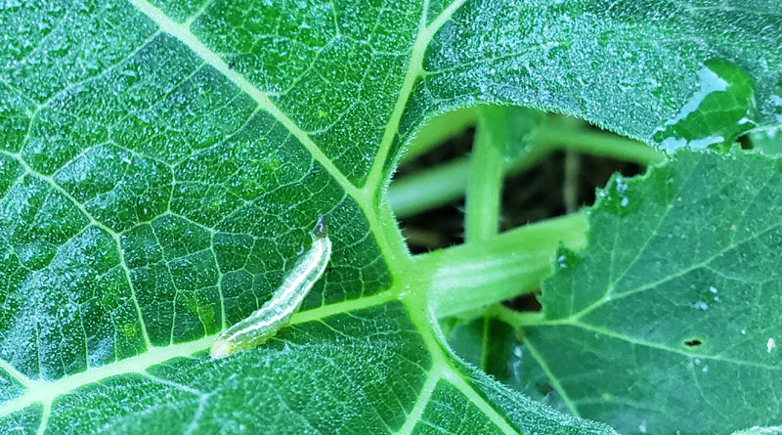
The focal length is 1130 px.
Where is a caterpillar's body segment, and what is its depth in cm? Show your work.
Pixel: (279, 300)
Opposite edges: (218, 358), (330, 240)
Apparent size = sqrt((330 - 218)**2 + (358 - 240)**2) = 163 px
Real size ~ 1.3 cm
Distance = focal length * real size / apparent size = 1130 * 1.3 / 163 = 9.0 cm
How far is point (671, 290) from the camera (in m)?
0.097
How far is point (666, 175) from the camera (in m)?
0.093
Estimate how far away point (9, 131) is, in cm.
8.5
